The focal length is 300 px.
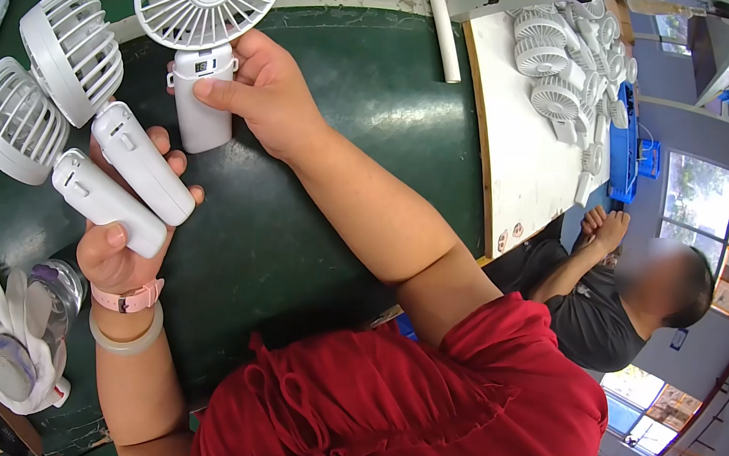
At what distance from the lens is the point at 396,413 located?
0.572ft

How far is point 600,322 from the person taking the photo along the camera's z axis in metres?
0.524

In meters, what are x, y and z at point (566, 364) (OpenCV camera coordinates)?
(0.155, 0.101, 0.172)

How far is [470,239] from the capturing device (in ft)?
1.511

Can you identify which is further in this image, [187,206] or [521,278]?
[521,278]

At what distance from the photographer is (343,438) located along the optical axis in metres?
0.168

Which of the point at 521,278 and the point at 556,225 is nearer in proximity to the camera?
the point at 521,278

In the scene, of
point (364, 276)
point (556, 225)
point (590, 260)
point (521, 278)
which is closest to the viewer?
point (364, 276)

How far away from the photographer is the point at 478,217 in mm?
450

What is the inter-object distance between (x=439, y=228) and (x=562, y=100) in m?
0.322

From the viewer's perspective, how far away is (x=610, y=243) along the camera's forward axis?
1.882 feet

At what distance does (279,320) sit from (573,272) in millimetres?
689

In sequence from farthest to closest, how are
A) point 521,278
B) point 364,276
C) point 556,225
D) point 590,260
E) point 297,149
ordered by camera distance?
1. point 556,225
2. point 521,278
3. point 590,260
4. point 364,276
5. point 297,149

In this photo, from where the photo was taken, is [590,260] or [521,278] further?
[521,278]

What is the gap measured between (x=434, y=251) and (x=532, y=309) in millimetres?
120

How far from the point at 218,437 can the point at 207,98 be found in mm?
238

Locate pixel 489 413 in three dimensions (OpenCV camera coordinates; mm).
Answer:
(83, 120, 156)

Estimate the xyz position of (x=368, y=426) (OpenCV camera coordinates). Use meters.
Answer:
(0.002, 0.134, 0.171)

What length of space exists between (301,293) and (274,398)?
0.144 metres

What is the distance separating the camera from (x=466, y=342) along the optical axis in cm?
21.5

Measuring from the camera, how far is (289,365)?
21.5 centimetres

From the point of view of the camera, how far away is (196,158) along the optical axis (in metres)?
0.236

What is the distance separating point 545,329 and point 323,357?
0.192 m
